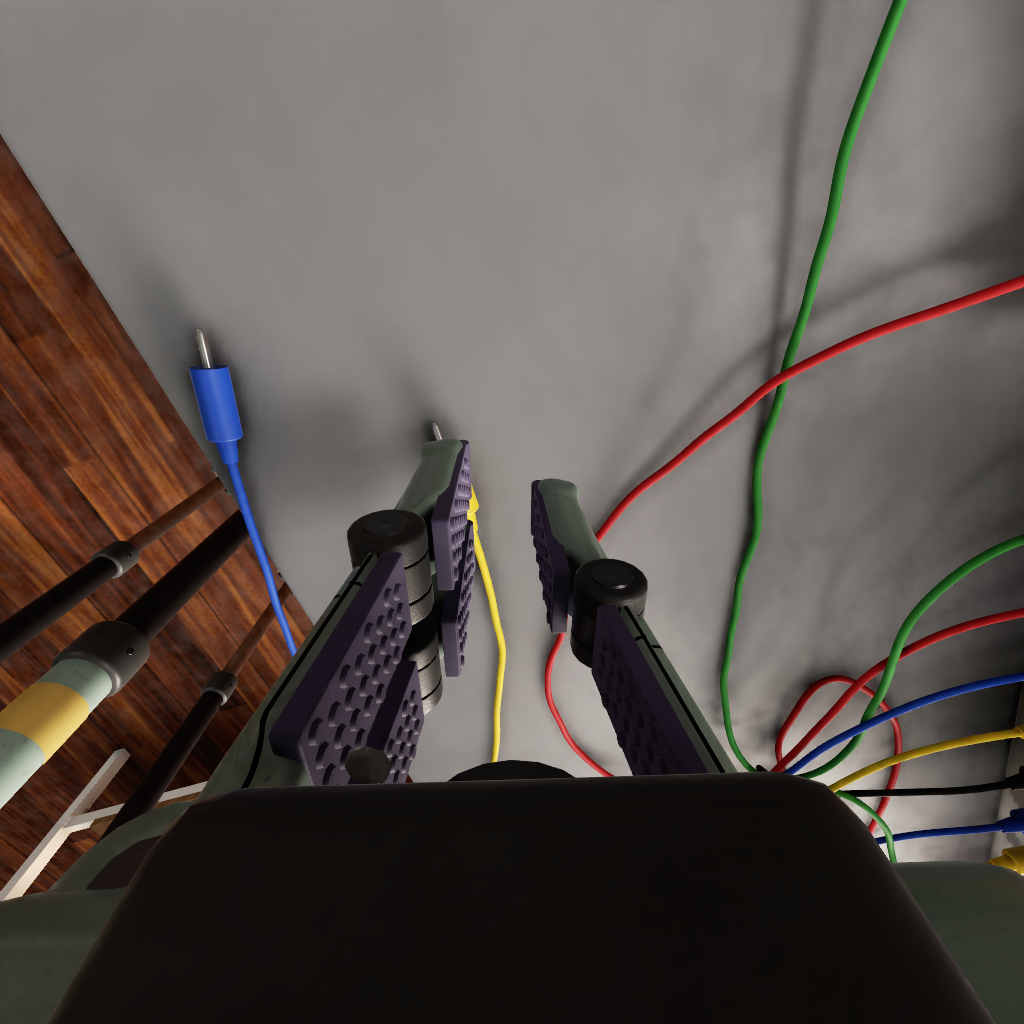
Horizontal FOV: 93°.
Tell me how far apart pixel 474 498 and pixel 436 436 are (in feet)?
0.103

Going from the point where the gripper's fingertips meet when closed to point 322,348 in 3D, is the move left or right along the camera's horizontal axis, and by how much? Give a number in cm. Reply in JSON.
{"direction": "left", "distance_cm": 7.1}

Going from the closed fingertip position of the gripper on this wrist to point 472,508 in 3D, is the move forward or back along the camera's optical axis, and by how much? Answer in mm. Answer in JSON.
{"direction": "forward", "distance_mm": 74}

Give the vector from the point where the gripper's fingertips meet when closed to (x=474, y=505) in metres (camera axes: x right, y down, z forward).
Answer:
(-0.014, -0.009, 0.074)

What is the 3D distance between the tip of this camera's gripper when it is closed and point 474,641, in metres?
0.135

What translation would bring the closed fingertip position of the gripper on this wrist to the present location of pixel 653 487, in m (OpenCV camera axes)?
(0.067, -0.018, 0.085)

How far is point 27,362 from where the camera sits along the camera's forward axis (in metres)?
0.952

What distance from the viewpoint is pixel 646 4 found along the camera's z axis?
148 mm

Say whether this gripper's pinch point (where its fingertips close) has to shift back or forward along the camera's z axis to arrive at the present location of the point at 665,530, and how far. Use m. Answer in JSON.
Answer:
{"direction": "forward", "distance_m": 0.094}

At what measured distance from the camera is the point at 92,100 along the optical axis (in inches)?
6.02

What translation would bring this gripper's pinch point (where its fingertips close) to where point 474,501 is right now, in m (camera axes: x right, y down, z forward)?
(-0.014, -0.011, 0.074)

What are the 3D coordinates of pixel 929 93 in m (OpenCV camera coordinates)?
(0.139, -0.139, 0.159)

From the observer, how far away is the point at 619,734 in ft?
0.272

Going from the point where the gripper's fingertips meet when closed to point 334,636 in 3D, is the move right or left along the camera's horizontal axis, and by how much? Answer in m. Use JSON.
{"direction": "left", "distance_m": 0.022}

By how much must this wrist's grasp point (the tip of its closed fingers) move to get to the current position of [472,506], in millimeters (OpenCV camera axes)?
(-14, -9, 74)

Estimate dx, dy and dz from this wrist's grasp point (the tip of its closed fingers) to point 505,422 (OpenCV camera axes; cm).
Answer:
(0.0, -4.4, 7.0)

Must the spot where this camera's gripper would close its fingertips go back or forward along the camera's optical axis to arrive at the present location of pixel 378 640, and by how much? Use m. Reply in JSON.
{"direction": "back", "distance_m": 0.058}

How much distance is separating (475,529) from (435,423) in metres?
0.050

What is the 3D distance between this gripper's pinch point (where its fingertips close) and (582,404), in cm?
9.1
